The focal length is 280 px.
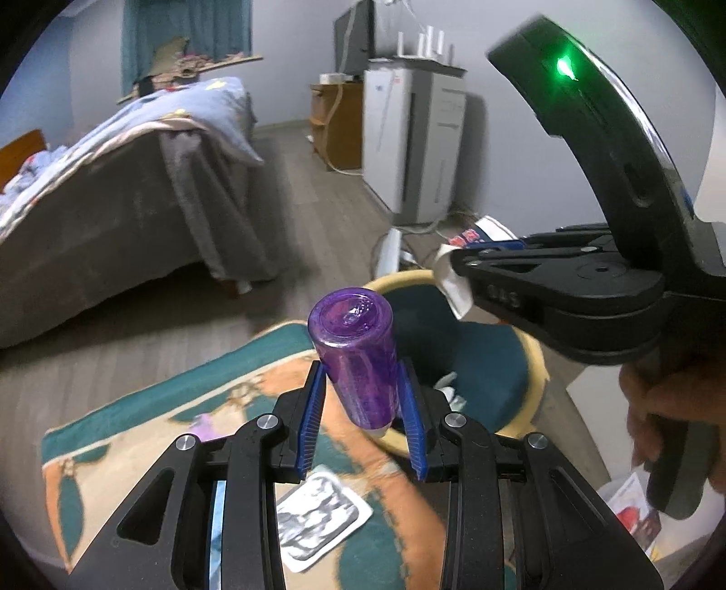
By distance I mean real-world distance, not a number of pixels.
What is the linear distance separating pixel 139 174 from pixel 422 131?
799 mm

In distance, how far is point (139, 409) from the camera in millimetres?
243

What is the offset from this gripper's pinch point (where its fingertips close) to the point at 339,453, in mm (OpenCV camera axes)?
(-23, 112, 108)

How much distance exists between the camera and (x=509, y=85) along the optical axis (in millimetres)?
565

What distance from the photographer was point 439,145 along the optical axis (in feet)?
2.635

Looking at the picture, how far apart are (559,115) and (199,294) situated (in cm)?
85.9

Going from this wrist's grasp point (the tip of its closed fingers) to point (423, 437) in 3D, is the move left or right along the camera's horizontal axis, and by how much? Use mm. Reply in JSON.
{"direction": "right", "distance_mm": 18}

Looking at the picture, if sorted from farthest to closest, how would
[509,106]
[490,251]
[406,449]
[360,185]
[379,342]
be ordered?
[360,185] > [509,106] > [406,449] > [490,251] > [379,342]

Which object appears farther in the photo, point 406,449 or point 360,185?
point 360,185

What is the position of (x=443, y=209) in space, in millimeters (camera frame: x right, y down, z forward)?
(306, -344, 1000)

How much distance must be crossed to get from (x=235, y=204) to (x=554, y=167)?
818 mm

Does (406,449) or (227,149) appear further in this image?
(227,149)

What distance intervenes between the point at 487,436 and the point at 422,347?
0.400m

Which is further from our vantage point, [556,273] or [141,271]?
[141,271]

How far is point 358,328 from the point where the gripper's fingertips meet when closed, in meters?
0.042

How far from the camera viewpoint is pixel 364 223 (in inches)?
39.58

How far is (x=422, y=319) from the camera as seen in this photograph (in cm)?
42.3

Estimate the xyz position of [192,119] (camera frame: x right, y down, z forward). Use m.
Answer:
(-0.371, -0.392, 0.427)

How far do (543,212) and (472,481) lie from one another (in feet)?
2.665

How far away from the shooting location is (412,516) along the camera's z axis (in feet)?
0.636

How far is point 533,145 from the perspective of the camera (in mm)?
588

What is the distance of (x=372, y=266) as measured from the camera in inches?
32.47

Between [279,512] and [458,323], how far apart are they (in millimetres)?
353

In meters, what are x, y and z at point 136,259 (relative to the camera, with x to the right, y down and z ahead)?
(-0.560, -0.100, 0.516)

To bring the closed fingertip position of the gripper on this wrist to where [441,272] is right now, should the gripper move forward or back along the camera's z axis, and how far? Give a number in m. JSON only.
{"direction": "forward", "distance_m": 0.070}

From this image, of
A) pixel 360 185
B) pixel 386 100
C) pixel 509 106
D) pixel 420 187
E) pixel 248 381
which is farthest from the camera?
pixel 360 185

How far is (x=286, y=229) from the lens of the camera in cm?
96.5
